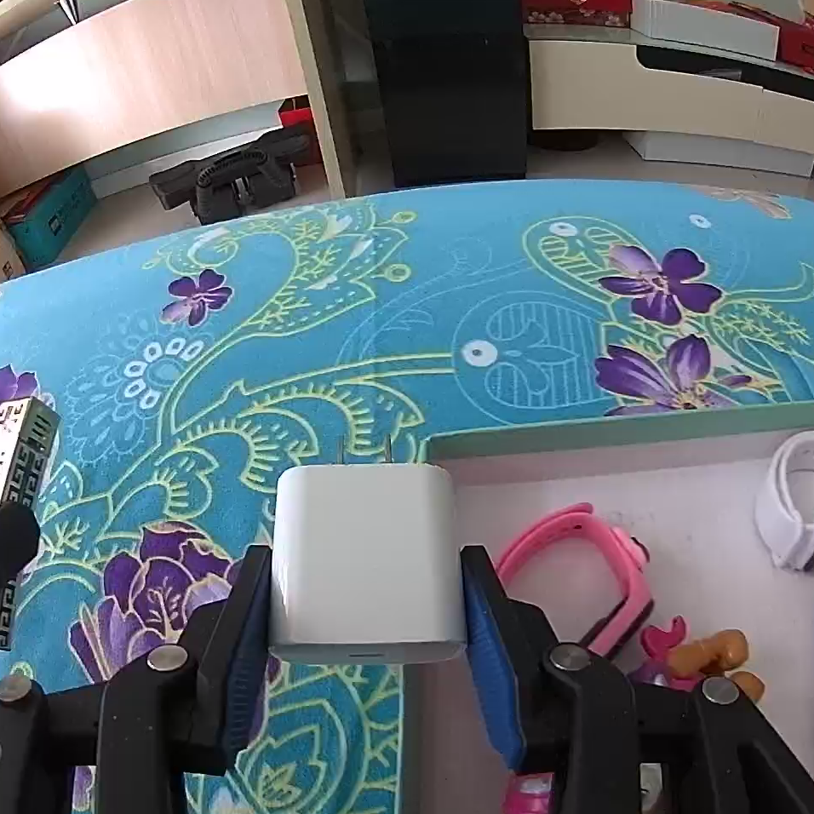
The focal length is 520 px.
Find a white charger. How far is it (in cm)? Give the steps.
Pixel: (365, 549)
Opposite edges: (272, 563), (459, 563)
Apparent span = 459 - 272 = 187 px
True span ≈ 3.9 cm
Distance from the camera = focal length · true span / apparent span = 520 · 3.9 / 187 = 10.8 cm
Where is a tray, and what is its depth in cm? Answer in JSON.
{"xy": [678, 480], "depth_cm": 16.8}
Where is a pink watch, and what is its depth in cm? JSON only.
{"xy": [626, 557], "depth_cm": 14.3}
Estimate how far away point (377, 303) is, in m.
0.247
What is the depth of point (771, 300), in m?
0.206
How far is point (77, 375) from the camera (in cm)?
26.3
